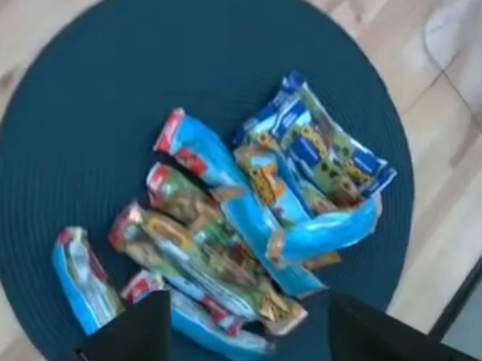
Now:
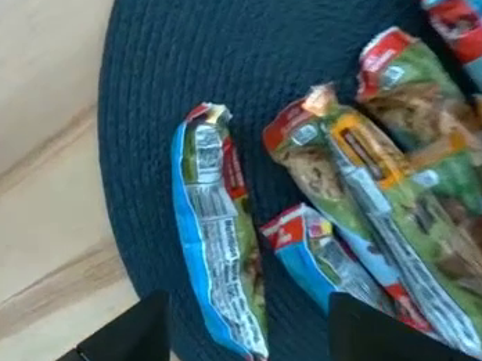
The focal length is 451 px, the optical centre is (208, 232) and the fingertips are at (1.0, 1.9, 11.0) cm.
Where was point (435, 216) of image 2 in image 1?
[209, 254]
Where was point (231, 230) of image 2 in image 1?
[105, 299]
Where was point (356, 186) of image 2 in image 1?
[168, 251]
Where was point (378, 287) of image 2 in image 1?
[196, 302]
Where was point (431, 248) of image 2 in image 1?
[213, 270]
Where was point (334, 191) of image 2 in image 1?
[157, 258]
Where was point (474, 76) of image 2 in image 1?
[205, 180]
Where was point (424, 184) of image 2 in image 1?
[200, 240]
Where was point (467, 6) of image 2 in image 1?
[189, 150]
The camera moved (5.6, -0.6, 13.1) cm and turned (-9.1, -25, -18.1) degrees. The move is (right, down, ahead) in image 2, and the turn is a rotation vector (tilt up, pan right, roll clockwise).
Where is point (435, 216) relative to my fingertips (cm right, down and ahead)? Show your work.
In image 1: (209, 254)
Lens distortion: small, but the parallax is too slight for a reliable depth
Depth ≈ 16.6 cm
Right of the camera = (x - centre x) · depth / focal length = (435 - 208) · 16.6 / 451 = 8.4 cm
Down from the camera = (y - centre y) · depth / focal length = (216 - 232) · 16.6 / 451 = -0.6 cm
From the fingertips = (right, down, depth) - fingertips = (8.4, -0.6, 16.6) - (1.0, 1.9, 11.0) = (7.4, -2.5, 5.6) cm
Would the fingertips close on that exact spot? no
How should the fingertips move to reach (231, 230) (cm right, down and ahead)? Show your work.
In image 1: (105, 299)
Lens distortion: small
With the camera's turn undone = (105, 299) rotated by (9.1, 25, 18.1) degrees = (298, 223)
Shift in x = 298 - 231 = 67 px
Pixels from centre = 298 - 208 = 90 px
Depth = (focal length · move right - pixels from centre · move ahead) / shift = (451 · 5.6 - 90 · 13.1) / 67 = (2525.6 - 1179) / 67 = 1346.6 / 67 = 20.1 cm
Right of the camera = (x - centre x) · depth / focal length = (231 - 208) · 20.1 / 451 = 1.0 cm
Down from the camera = (y - centre y) · depth / focal length = (230 - 232) · 20.1 / 451 = -0.1 cm
From the fingertips = (right, down, depth) - fingertips = (1.0, -0.1, 20.1) - (1.0, 1.9, 11.0) = (0.0, -2.0, 9.1) cm
Would the fingertips close on that exact spot? no
